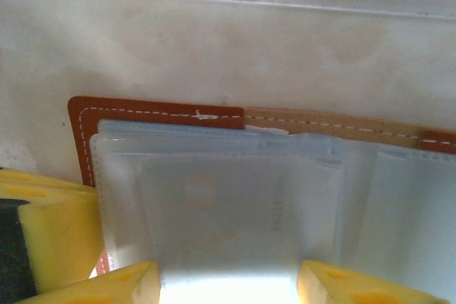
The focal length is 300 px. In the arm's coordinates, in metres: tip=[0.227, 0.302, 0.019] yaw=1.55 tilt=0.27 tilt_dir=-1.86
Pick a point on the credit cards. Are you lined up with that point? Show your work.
Credit cards: at (213, 204)
Going straight down, the gripper lands at: (231, 270)
Gap right in the picture ≈ -0.006 m
Gap up in the picture ≈ 0.023 m
Picture right, in the arm's axes = (cos(yaw), sin(yaw)) = (cos(1.55), sin(1.55)) = (0.021, 1.000)
Picture up, in the arm's axes = (-sin(yaw), cos(yaw)) = (-1.000, 0.021)
Move = gap right * picture right + gap up * picture up = -0.006 * (0.021, 1.000) + 0.023 * (-1.000, 0.021) = (-0.023, -0.006) m
Goal = tip + move = (0.227, 0.302) + (-0.023, -0.006) = (0.204, 0.296) m
Length of the move = sqrt((-0.023)^2 + (-0.006)^2) = 0.024 m
Lined up (within 0.02 m)? 0.024 >= 0.02, so no
